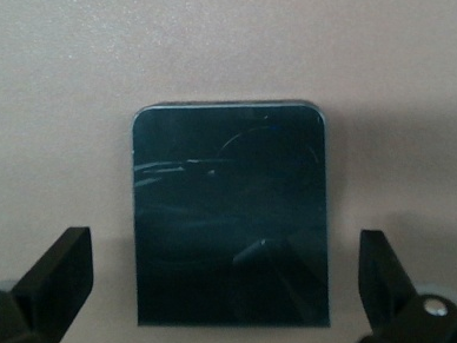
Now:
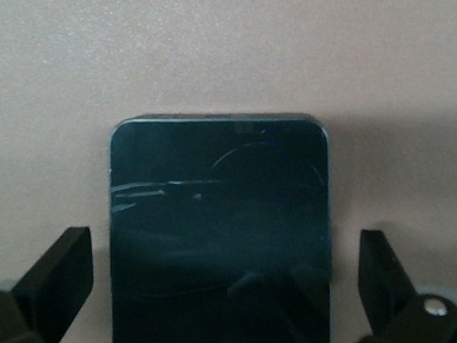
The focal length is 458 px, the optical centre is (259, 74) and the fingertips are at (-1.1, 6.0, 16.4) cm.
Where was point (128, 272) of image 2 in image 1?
[151, 243]
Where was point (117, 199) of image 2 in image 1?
[143, 175]
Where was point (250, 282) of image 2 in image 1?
[255, 248]
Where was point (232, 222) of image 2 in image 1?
[240, 195]
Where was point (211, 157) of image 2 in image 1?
[222, 139]
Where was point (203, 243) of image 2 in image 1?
[215, 214]
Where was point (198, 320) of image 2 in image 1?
[211, 283]
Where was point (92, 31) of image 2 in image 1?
[112, 28]
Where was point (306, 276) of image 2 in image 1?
[305, 241]
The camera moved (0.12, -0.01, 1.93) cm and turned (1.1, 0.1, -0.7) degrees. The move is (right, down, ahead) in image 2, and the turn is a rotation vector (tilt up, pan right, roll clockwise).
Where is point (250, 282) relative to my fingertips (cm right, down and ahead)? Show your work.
Match in image 1: (255, 248)
Lens distortion: small
Without the rotation = (255, 248) rotated by (-1.1, -0.1, 0.7) degrees = (252, 258)
Shift in y = 258 - 282 = -24 px
Pixels from centre = 258 - 74 = 184 px
Depth = (focal length · move down - pixels from centre · move ahead) / shift = (458 · (-0.01) - 184 · 1.93) / (-24) = (-4.58 - 355.12) / (-24) = -359.7 / (-24) = 15.0 cm
Right of the camera = (x - centre x) · depth / focal length = (250 - 259) · 15.0 / 458 = -0.3 cm
Down from the camera = (y - centre y) · depth / focal length = (282 - 74) · 15.0 / 458 = 6.8 cm
Offset = (right, down, depth) - fingertips = (-0.3, 6.8, 15.0) - (-1.1, 6.0, 16.4) = (0.8, 0.8, -1.4) cm
Is that point where the fingertips would close? yes
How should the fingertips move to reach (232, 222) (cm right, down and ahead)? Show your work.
Match in image 1: (240, 195)
Lens distortion: small
Without the rotation = (240, 195) rotated by (-1.1, -0.1, 0.7) degrees = (238, 204)
Shift in y = 204 - 222 = -18 px
Pixels from centre = 204 - 74 = 130 px
Depth = (focal length · move down - pixels from centre · move ahead) / shift = (458 · (-0.01) - 130 · 1.93) / (-18) = (-4.58 - 250.9) / (-18) = -255.48 / (-18) = 14.2 cm
Right of the camera = (x - centre x) · depth / focal length = (232 - 259) · 14.2 / 458 = -0.8 cm
Down from the camera = (y - centre y) · depth / focal length = (222 - 74) · 14.2 / 458 = 4.6 cm
Offset = (right, down, depth) - fingertips = (-0.8, 4.6, 14.2) - (-1.1, 6.0, 16.4) = (0.3, -1.4, -2.2) cm
Is that point where the fingertips would close? maybe
